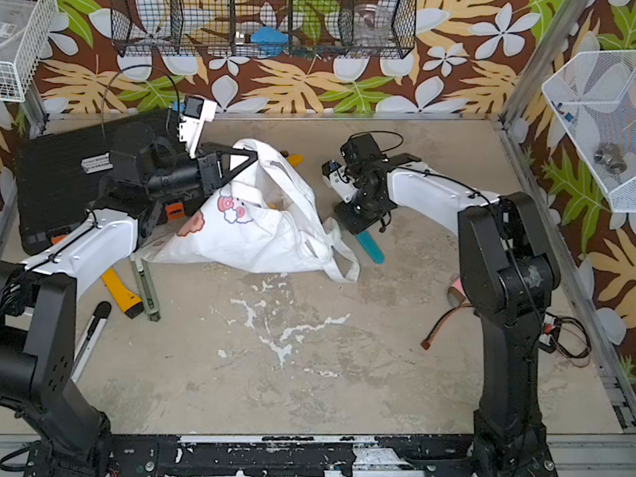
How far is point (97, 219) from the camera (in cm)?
63.8
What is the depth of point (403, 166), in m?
0.758
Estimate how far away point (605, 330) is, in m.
0.945
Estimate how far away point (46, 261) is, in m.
0.517
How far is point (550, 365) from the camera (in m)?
0.861
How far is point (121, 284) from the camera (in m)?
0.940
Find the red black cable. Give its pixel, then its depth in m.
(444, 317), 0.910 m
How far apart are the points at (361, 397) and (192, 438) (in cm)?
28.7
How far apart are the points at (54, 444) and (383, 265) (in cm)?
65.5
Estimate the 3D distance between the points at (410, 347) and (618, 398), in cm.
35.7
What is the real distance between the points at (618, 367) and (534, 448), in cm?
36.7
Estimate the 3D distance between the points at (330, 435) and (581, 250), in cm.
64.6
